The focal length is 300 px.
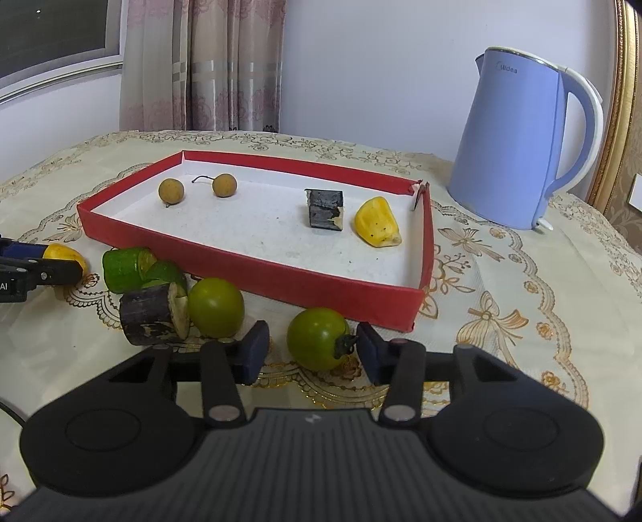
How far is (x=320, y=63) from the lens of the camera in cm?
106.6

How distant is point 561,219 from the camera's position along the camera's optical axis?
37.6cm

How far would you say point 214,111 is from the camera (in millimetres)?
883

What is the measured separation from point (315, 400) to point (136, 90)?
1.034m

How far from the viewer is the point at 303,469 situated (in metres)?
0.042

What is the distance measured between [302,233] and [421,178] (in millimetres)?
260

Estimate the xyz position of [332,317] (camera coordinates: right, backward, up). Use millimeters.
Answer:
(11, -152, -33)

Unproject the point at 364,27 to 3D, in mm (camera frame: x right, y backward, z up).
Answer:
(200, -880, 855)

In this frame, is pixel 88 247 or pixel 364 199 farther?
pixel 364 199

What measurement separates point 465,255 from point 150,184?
0.366 metres

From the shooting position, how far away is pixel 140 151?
19.22 inches

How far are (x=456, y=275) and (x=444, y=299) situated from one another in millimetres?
36

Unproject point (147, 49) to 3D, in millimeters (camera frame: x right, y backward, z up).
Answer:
(-519, -675, 645)

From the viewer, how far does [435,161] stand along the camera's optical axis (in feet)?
1.685

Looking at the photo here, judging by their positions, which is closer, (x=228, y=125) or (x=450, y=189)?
(x=450, y=189)

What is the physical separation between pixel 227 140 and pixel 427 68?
0.765 meters

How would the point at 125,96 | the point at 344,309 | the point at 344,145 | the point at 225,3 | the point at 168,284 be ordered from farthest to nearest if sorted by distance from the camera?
the point at 125,96 → the point at 225,3 → the point at 344,145 → the point at 344,309 → the point at 168,284

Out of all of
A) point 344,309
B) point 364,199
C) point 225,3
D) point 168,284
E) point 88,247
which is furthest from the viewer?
point 225,3

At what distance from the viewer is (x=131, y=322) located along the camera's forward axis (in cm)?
14.2

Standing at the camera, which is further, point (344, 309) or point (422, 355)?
point (344, 309)

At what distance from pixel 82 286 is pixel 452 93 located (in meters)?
1.080

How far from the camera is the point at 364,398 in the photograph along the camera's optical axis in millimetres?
146

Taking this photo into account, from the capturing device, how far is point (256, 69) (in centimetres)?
100.6
